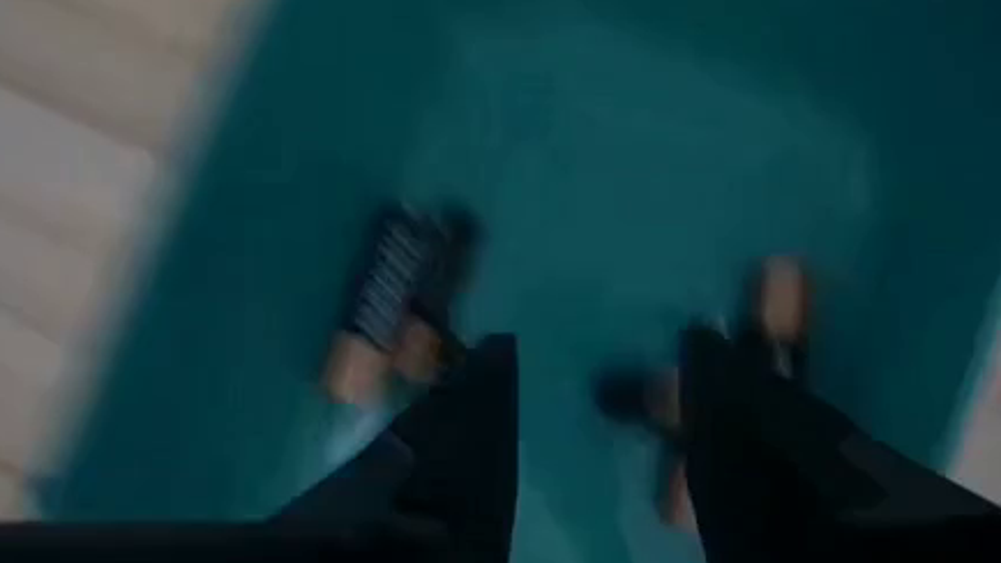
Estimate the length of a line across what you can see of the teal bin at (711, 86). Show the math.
Real size ≈ 14.3 cm
Edge pixels: (238, 64), (973, 393)
Size in pixels = √((973 - 238)² + (393 - 64)²) = 805 px
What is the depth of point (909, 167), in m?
0.17
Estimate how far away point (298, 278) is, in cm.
16.9
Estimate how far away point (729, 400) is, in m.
0.08
